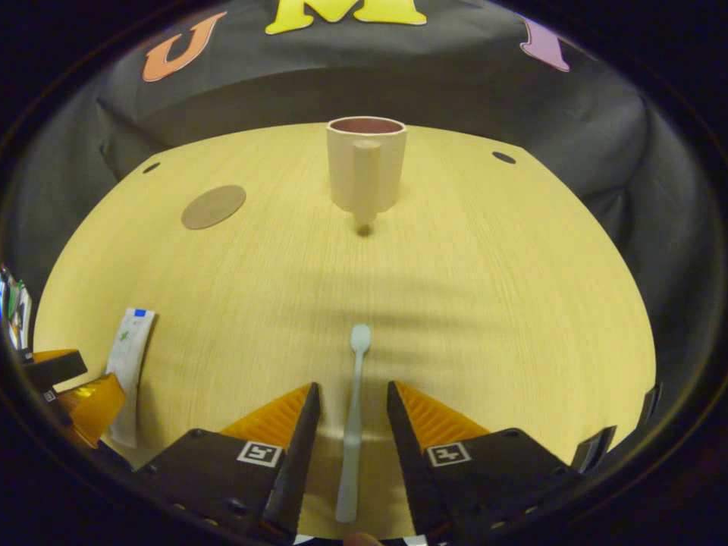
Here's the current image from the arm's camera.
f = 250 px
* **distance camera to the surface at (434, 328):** 181 millimeters
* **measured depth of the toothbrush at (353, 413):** 137 millimeters
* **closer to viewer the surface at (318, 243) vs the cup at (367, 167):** the cup at (367, 167)
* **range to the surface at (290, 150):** 376 millimeters
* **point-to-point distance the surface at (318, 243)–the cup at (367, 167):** 92 millimeters
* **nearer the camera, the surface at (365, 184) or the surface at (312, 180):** the surface at (365, 184)
